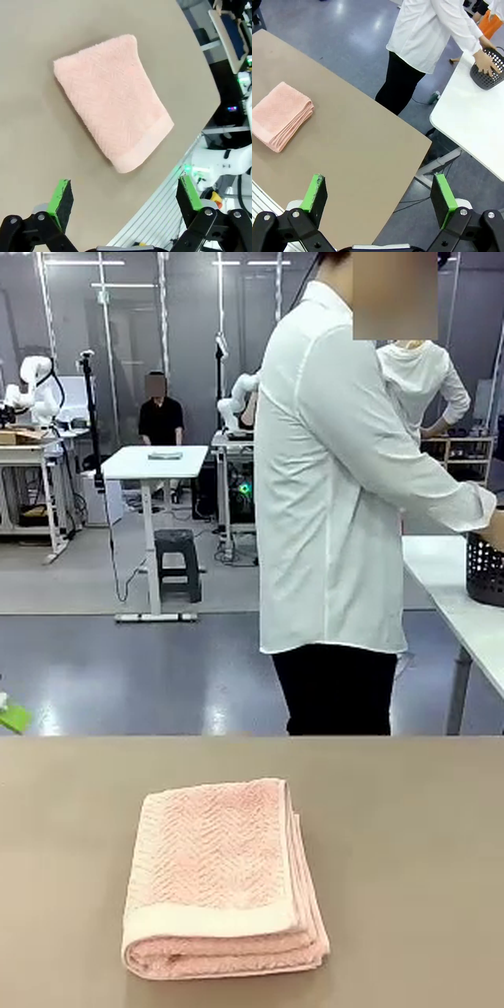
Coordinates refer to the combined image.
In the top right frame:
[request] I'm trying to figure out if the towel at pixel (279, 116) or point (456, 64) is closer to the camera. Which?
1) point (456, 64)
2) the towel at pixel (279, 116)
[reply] 2)
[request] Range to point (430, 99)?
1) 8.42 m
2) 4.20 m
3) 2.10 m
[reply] 3)
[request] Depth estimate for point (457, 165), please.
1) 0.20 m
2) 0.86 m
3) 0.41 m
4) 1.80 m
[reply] 4)
